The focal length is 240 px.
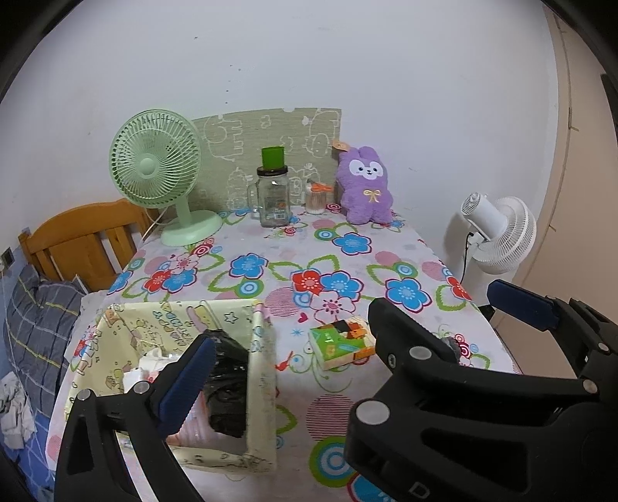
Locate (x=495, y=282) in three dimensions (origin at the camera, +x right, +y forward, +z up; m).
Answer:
(0.125, 0.126, -0.008)

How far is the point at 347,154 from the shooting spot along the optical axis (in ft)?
1.88

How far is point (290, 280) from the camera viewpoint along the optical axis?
0.40 meters

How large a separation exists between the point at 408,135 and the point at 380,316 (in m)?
0.69

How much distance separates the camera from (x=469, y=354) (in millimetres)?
267

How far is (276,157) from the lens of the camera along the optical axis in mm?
479

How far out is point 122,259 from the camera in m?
0.66

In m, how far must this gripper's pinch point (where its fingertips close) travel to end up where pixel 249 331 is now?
0.13

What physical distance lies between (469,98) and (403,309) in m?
0.75

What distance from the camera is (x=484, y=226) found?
600 mm

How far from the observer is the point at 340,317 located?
335 mm

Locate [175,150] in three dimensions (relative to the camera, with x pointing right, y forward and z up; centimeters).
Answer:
(-25.6, 35.1, 22.6)

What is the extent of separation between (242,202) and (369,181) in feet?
1.19

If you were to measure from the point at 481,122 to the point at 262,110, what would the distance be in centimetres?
73.2

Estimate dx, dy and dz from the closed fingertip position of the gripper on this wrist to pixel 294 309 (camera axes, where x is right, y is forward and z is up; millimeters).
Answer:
(-25, 220, -23)

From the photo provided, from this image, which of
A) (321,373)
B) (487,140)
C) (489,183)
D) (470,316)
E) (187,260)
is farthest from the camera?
(489,183)

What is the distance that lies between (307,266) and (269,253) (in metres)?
0.09

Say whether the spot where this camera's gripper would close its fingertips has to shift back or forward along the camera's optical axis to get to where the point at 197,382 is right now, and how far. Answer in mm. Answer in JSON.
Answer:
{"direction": "back", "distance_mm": 43}

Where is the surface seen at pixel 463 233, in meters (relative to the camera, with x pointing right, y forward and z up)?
(0.620, 0.819, 0.150)

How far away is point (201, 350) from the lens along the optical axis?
9.6cm

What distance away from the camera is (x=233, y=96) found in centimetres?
47.2

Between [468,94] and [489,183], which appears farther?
[489,183]

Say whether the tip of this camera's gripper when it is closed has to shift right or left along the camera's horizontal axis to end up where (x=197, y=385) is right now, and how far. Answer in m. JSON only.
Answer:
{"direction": "left", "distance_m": 0.050}

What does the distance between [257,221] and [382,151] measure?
411 millimetres

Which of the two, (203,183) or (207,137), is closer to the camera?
(207,137)

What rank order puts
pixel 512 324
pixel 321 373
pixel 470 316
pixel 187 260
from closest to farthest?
pixel 321 373 < pixel 470 316 < pixel 187 260 < pixel 512 324
